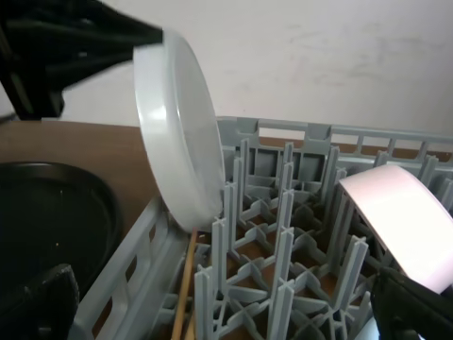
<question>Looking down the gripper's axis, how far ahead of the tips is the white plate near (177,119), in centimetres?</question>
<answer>about 12.2 centimetres</answer>
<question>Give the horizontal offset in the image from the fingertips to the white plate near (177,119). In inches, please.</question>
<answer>left 1.1 inches</answer>
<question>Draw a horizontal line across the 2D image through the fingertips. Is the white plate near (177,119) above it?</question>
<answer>yes</answer>
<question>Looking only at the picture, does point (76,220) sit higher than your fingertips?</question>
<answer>yes</answer>
